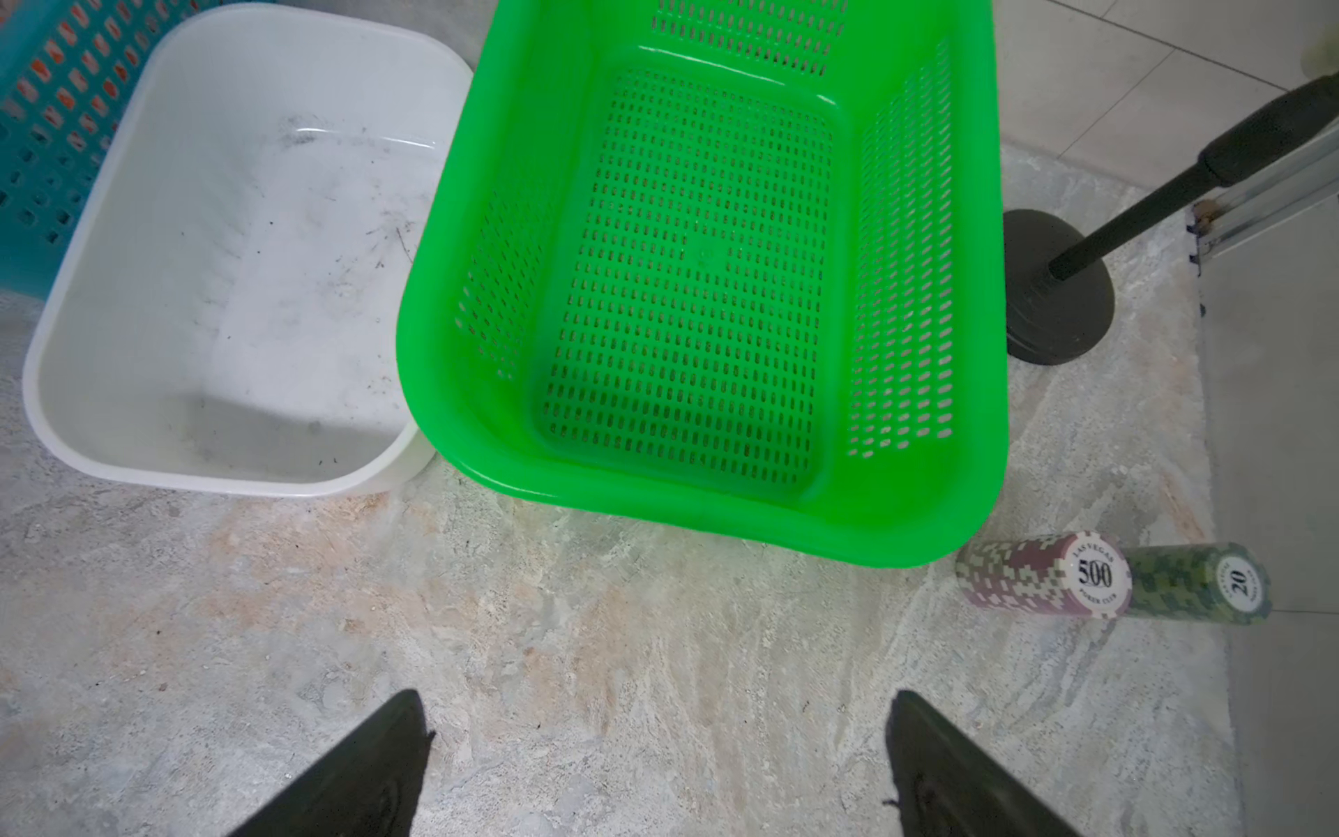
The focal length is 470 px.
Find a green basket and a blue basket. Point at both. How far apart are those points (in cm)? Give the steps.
Green basket: at (699, 338), depth ≈ 30.5 cm
Blue basket: at (91, 33), depth ≈ 24.9 cm
Offset in the image plane ≈ 35.6 cm
Depth offset = 30.5 - 24.9 = 5.6 cm
Straight-line distance = √(offset in the image plane² + depth offset²) = √(35.6² + 5.6²) = 36.0 cm
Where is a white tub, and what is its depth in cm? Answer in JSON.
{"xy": [211, 364], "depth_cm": 26.8}
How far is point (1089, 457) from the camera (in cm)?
32.8
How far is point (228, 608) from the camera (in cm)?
24.4
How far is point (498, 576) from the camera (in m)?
0.27
